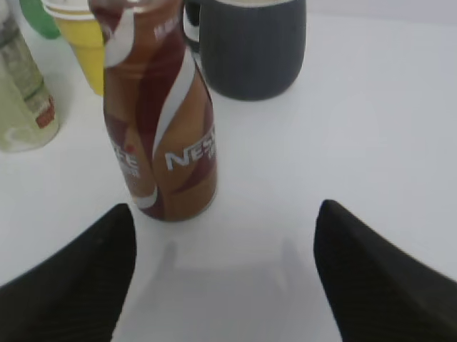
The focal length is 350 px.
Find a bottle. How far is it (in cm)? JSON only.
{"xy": [158, 106], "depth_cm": 15.1}
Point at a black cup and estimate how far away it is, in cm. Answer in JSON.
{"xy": [253, 39], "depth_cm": 25.0}
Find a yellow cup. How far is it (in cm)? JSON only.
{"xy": [80, 28], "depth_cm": 24.9}
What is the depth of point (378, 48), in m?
0.344
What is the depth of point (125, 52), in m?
0.137
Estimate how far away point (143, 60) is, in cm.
13.8
